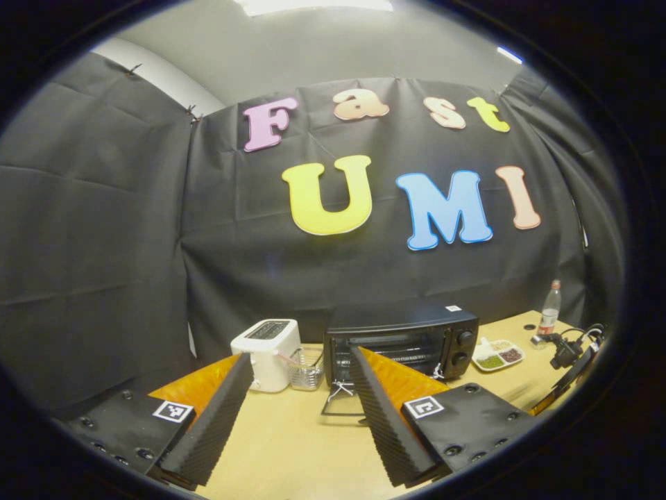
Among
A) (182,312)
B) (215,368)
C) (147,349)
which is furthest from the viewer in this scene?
(182,312)

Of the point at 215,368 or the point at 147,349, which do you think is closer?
the point at 215,368

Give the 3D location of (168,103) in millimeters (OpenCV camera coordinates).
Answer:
(-972, -1101, 811)

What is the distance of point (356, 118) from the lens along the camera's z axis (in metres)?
0.883

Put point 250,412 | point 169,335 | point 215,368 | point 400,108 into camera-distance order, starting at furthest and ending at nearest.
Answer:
point 400,108, point 169,335, point 250,412, point 215,368

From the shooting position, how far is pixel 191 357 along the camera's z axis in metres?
0.718

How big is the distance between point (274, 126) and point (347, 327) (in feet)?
3.567

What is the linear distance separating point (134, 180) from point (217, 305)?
2.406 ft

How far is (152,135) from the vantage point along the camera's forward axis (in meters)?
0.705

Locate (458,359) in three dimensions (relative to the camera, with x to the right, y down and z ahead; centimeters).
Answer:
(31.2, 28.4, 40.6)

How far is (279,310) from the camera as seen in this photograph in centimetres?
81.8

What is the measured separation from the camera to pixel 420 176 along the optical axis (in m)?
0.809

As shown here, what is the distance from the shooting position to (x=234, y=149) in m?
0.933

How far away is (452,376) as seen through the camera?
41.0 cm

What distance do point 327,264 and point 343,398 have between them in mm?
521

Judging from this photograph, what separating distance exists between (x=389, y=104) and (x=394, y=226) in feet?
2.402

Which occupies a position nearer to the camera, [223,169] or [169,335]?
[169,335]

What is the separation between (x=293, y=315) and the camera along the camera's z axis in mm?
811

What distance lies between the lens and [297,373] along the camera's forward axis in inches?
19.61

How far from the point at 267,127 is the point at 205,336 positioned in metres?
1.231

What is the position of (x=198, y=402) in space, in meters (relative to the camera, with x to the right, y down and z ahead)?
(-0.057, 0.080, 0.064)

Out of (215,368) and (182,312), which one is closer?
(215,368)

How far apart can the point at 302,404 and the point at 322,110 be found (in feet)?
4.380
